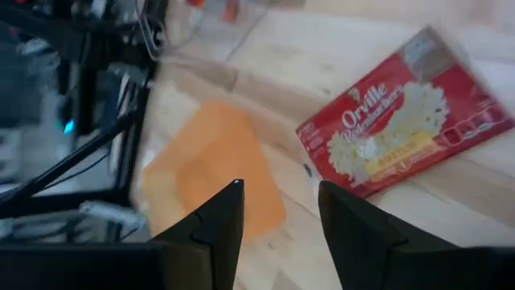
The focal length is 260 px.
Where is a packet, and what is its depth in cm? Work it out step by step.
Location: (406, 137)
Edges: (362, 78), (431, 165)
Size in pixels = √((431 − 362)² + (165 − 78)²) = 111 px
Real size ≈ 10.2 cm
Distance = focal length × real size ÷ size in pixels = 260 × 10.2 ÷ 111 = 23.9 cm
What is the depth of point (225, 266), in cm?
7.4
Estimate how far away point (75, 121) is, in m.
0.874
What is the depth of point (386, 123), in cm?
24.7
